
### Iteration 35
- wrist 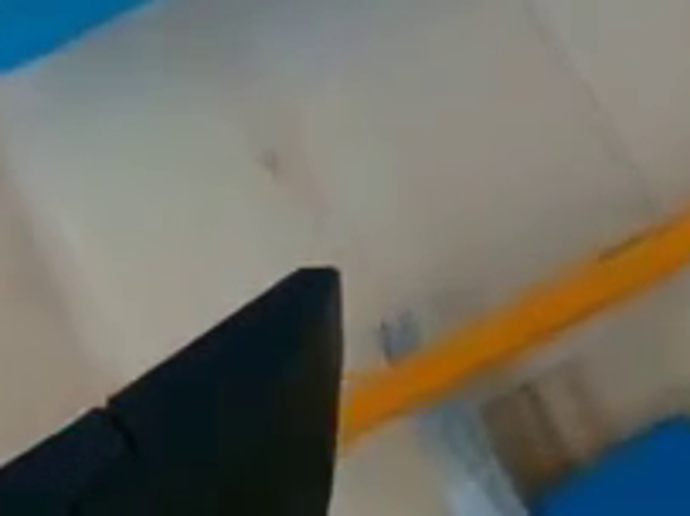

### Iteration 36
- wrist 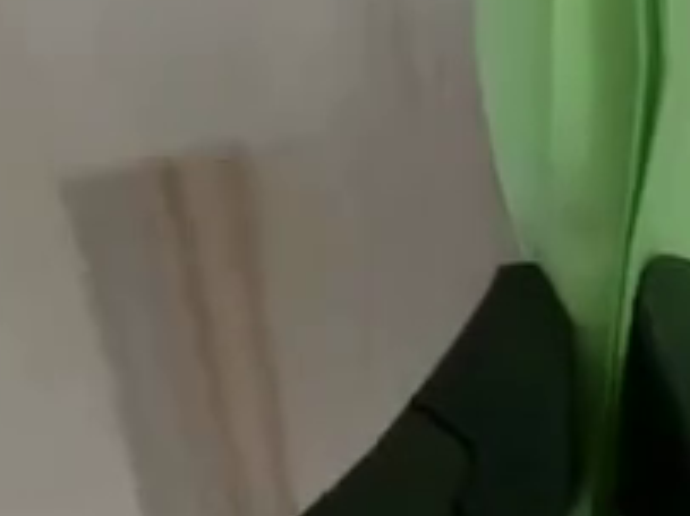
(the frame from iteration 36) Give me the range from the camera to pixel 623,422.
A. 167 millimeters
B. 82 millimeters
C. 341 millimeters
B

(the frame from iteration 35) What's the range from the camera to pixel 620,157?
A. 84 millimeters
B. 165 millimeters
B

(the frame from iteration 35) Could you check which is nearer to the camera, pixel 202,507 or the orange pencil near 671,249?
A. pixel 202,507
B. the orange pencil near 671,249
A

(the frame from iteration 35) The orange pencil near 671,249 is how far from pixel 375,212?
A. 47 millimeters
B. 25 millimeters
A

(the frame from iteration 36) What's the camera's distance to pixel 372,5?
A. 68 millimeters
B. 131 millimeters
B

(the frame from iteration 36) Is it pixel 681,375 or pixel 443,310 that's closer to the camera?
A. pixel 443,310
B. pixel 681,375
B

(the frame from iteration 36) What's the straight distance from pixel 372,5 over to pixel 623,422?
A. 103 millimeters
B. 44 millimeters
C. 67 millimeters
C

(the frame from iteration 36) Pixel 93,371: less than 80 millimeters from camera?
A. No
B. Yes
A

